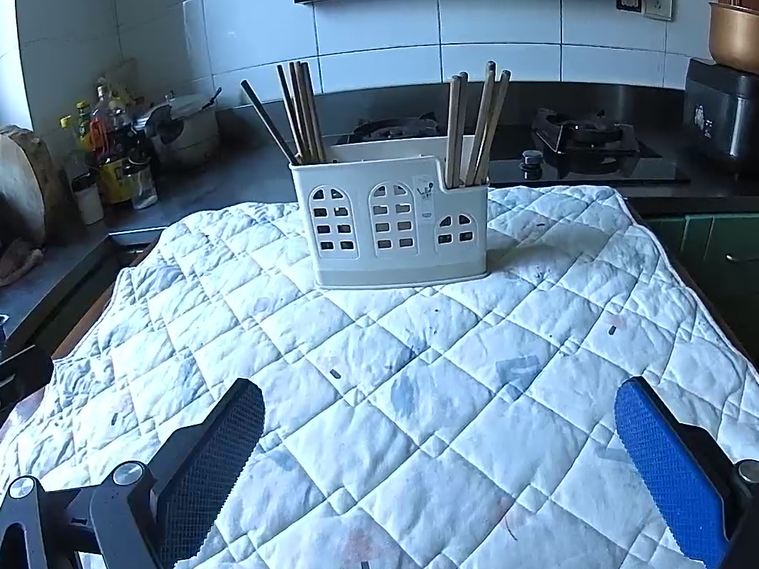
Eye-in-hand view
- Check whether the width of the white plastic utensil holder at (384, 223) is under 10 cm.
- No
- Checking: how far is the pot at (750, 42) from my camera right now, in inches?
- Roughly 25.9 in
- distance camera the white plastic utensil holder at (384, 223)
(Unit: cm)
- Roughly 43.4 cm
